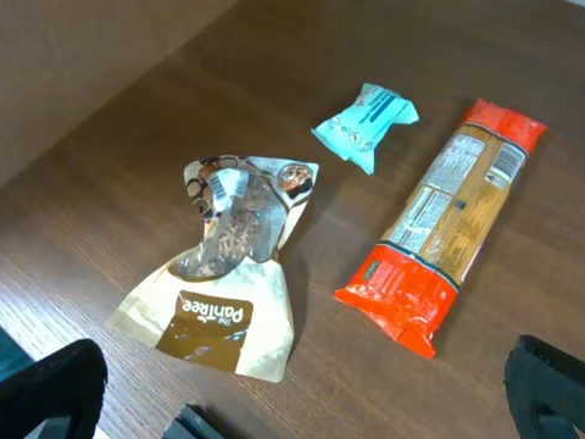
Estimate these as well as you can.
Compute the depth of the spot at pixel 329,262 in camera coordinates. Close to 15.6 in.
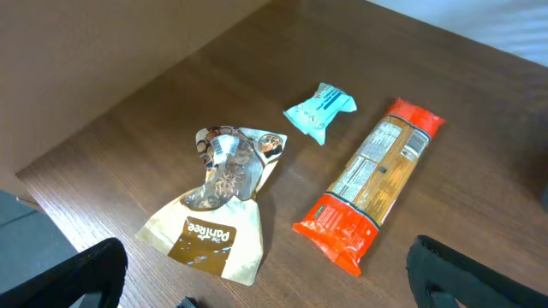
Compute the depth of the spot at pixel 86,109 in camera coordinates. Close to 18.7 in.
